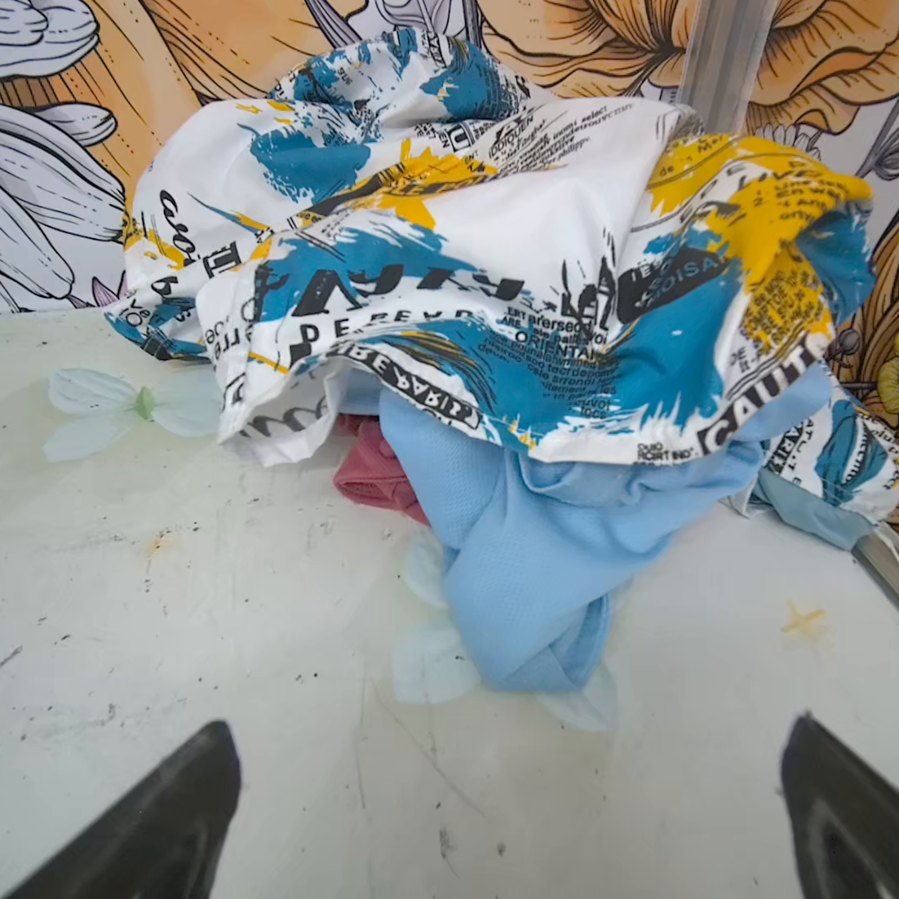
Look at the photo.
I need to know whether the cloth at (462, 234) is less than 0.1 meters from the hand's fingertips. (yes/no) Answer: no
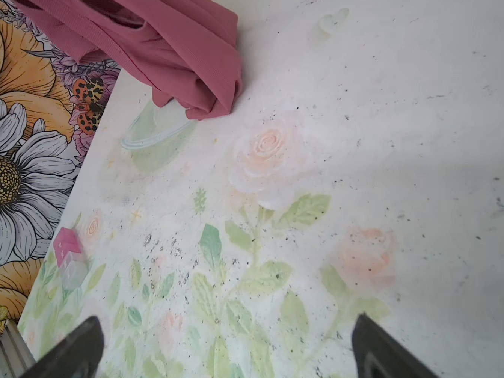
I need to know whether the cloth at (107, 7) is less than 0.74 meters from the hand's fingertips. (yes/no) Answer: yes
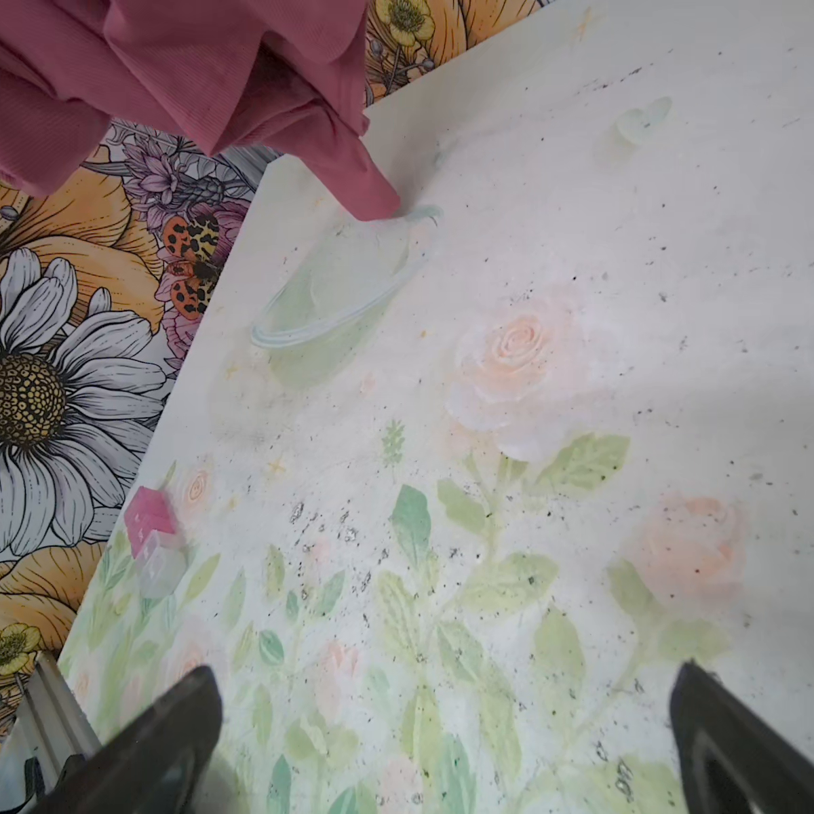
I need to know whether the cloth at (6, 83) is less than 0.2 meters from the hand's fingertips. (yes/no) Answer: no
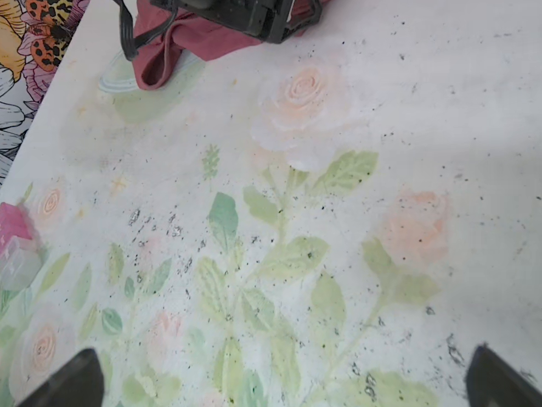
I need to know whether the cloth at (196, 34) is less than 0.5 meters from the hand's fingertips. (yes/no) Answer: yes
